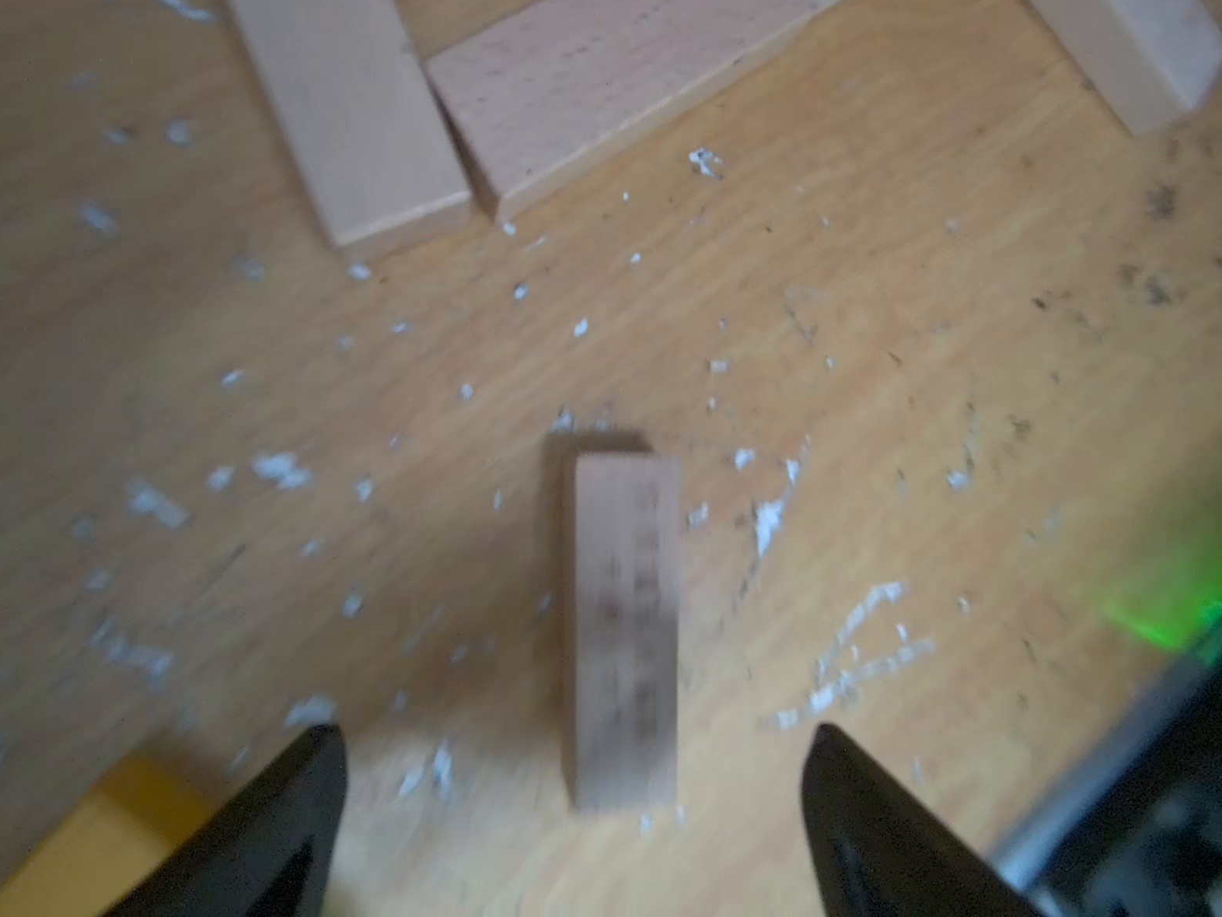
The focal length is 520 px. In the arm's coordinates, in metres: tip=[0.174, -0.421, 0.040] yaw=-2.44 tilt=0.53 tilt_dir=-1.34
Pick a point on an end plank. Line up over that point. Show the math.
End plank: pixel (323, 33)
Where the gripper would land: (532, 688)
Error right in the picture: about -0.042 m
Error up in the picture: about 0.124 m
Picture right, in the arm's axes = (cos(yaw), sin(yaw)) = (cos(-2.44), sin(-2.44)) = (-0.764, -0.645)
Picture up, in the arm's axes = (-sin(yaw), cos(yaw)) = (0.645, -0.764)
Move = error right * picture right + error up * picture up = -0.042 * (-0.764, -0.645) + 0.124 * (0.645, -0.764) = (0.112, -0.068) m
New position = tip + move = (0.174, -0.421) + (0.112, -0.068) = (0.286, -0.489) m
Distance to move = sqrt(0.112^2 + (-0.068)^2) = 0.131 m
Lined up before moving (within 0.02 m)? 0.131 >= 0.02, so no
